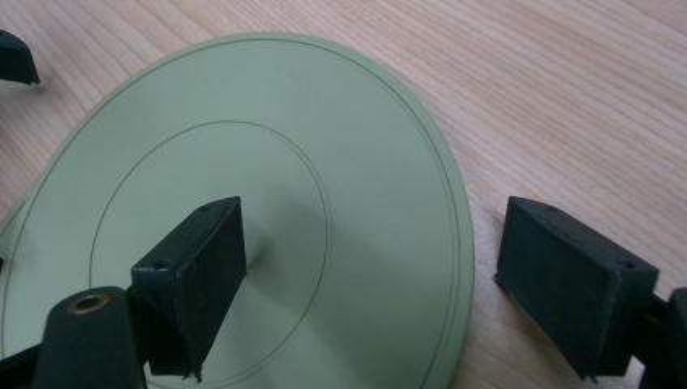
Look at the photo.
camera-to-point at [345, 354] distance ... 9.3 cm
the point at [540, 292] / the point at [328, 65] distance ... 9.4 cm
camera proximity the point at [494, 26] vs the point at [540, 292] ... the point at [540, 292]
